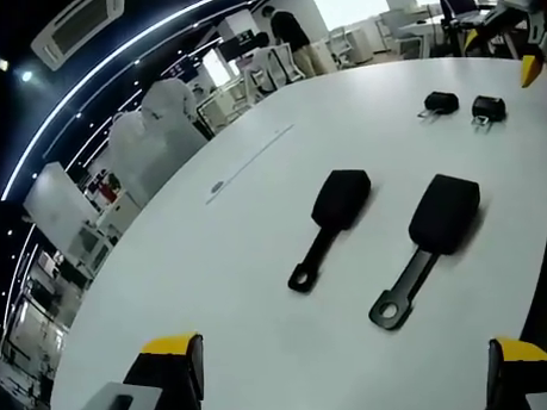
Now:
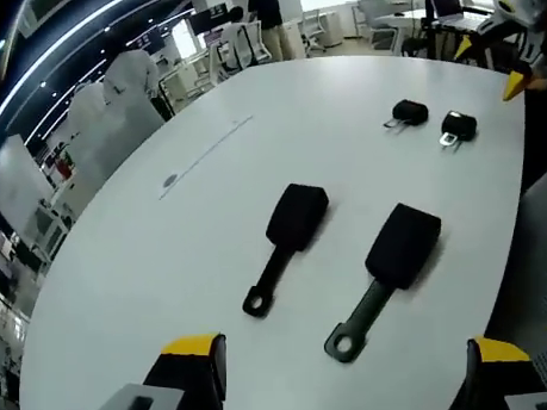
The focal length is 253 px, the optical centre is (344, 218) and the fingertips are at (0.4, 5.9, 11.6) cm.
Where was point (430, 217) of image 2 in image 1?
[469, 183]
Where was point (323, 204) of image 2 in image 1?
[366, 185]
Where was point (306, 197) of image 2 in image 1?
[349, 179]
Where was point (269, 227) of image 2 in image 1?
[314, 209]
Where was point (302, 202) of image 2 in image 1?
[344, 183]
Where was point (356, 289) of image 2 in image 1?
[401, 257]
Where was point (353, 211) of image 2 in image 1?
[393, 189]
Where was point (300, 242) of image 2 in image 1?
[345, 222]
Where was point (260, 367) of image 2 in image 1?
[303, 341]
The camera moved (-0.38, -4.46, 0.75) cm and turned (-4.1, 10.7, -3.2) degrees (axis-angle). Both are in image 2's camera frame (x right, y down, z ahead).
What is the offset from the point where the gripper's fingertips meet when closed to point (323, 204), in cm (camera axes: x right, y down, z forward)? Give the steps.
In image 1: (366, 185)
Lens distortion: small
Corrected for the turn = (366, 185) rotated by (4.1, -10.7, 3.2) degrees = (321, 166)
Parallax in y = 166 - 204 = -38 px
Pixels from centre = 166 - 218 = -52 px
Depth = (focal length * move down - pixels from centre * move ahead) / parallax = (253 * (-4.46) - (-52) * 0.75) / (-38) = (-1128.38 - (-39)) / (-38) = -1089.38 / (-38) = 28.7 cm
Right of the camera = (x - centre x) * depth / focal length = (323 - 344) * 28.7 / 253 = -2.4 cm
Down from the camera = (y - centre y) * depth / focal length = (204 - 218) * 28.7 / 253 = -1.6 cm
Offset = (right, down, depth) - fingertips = (-2.4, -1.6, 28.7) - (0.4, 5.9, 11.6) = (-2.8, -7.5, 17.1) cm
Between the fingers? no
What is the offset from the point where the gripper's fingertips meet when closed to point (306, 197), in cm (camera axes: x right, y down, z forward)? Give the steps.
In image 1: (349, 179)
Lens distortion: small
Corrected for the turn = (349, 179) rotated by (4.1, -10.7, 3.2) degrees = (304, 159)
Parallax in y = 159 - 197 = -38 px
Pixels from centre = 159 - 218 = -59 px
Depth = (focal length * move down - pixels from centre * move ahead) / parallax = (253 * (-4.46) - (-59) * 0.75) / (-38) = (-1128.38 - (-44.25)) / (-38) = -1084.13 / (-38) = 28.5 cm
Right of the camera = (x - centre x) * depth / focal length = (306 - 344) * 28.5 / 253 = -4.3 cm
Down from the camera = (y - centre y) * depth / focal length = (197 - 218) * 28.5 / 253 = -2.4 cm
Offset = (right, down, depth) - fingertips = (-4.3, -2.4, 28.5) - (0.4, 5.9, 11.6) = (-4.7, -8.3, 16.9) cm
Between the fingers? no
